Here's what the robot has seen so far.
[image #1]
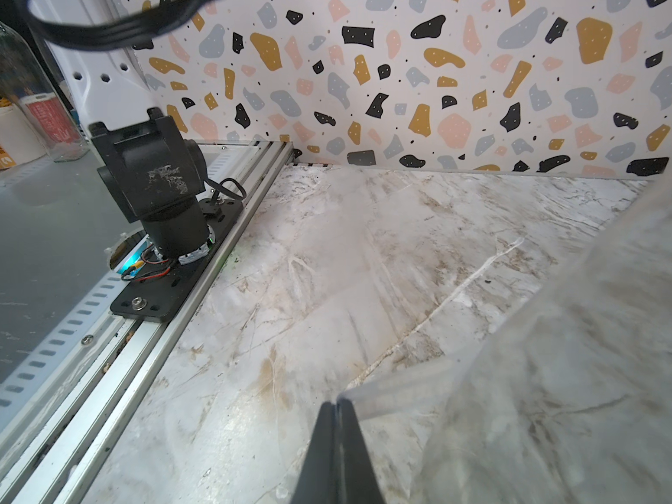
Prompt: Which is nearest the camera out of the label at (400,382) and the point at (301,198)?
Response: label at (400,382)

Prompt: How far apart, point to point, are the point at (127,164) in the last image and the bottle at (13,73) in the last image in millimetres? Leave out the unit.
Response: 532

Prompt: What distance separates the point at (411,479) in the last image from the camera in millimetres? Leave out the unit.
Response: 199

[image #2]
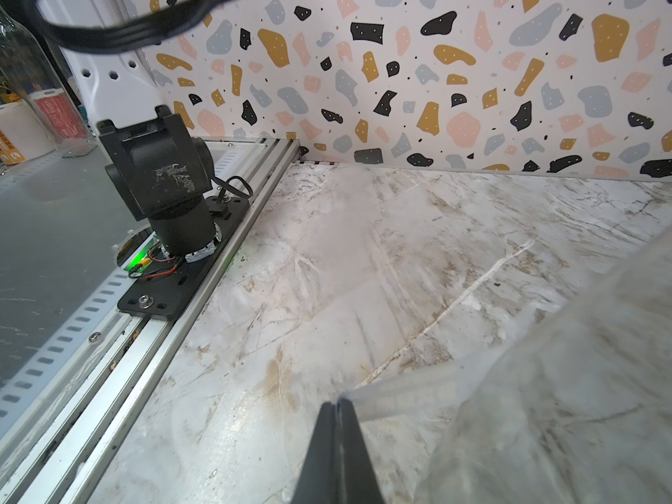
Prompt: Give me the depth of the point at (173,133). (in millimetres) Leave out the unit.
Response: 266

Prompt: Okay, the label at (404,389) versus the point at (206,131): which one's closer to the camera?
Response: label at (404,389)

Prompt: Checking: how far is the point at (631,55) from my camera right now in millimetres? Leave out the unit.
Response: 415

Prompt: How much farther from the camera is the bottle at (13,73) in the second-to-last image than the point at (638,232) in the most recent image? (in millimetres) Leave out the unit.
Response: 168

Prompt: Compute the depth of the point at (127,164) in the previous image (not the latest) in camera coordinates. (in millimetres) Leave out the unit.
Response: 258

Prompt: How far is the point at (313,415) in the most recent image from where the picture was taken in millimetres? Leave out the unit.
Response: 231

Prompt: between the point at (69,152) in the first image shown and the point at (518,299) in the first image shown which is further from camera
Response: point at (69,152) in the first image shown

